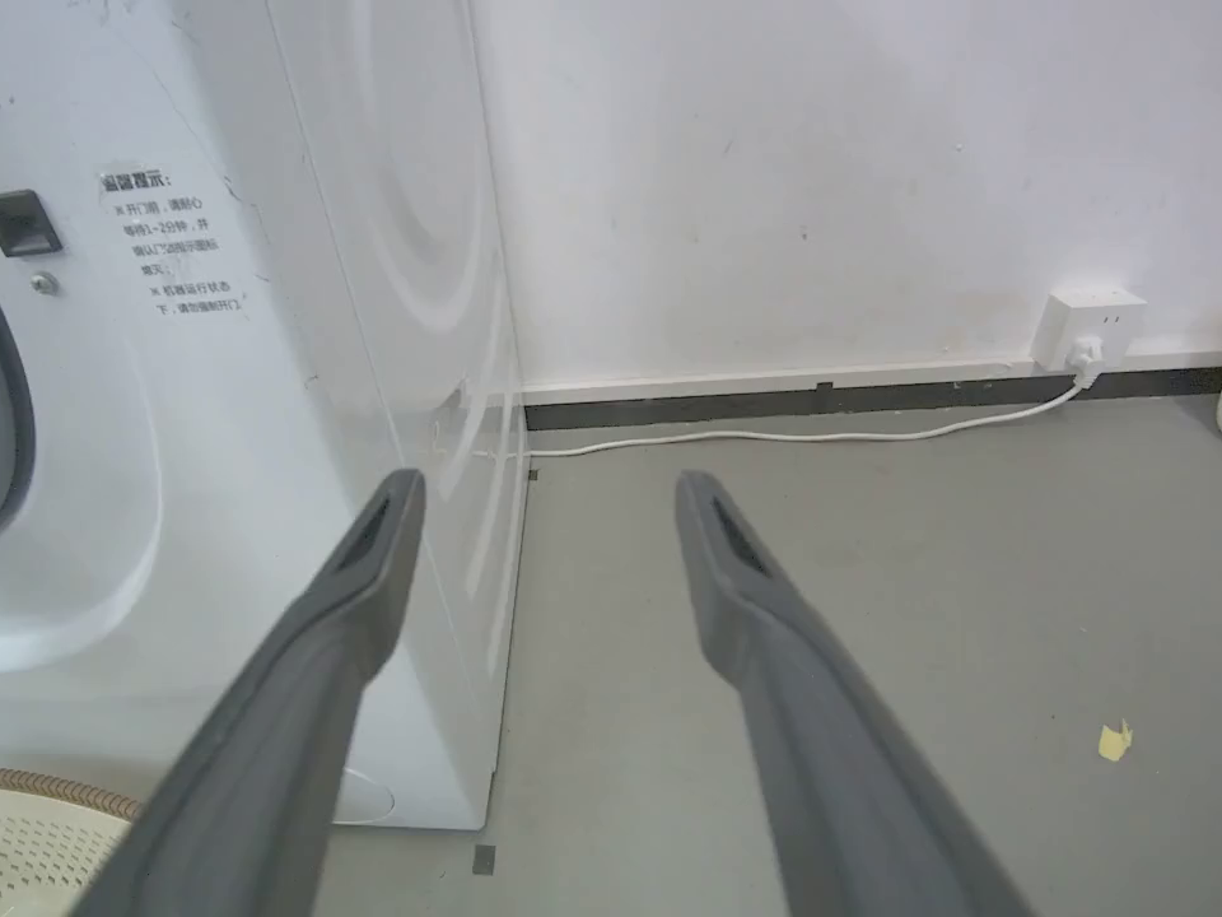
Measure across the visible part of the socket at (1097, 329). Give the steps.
Actual size ≈ 11.2 cm
Endpoints: (1038, 329), (1139, 329)
Size in pixels = 1139 − 1038 = 101 px
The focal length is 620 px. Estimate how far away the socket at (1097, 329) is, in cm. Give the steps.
Distance = focal length × actual size ÷ size in pixels = 620 × 11.2 ÷ 101 = 68.8 cm
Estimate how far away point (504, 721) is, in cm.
56.2
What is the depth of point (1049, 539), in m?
0.633
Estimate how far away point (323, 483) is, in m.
0.254
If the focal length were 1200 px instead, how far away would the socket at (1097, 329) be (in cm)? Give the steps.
Distance = focal length × actual size ÷ size in pixels = 1200 × 11.2 ÷ 101 = 133.1 cm
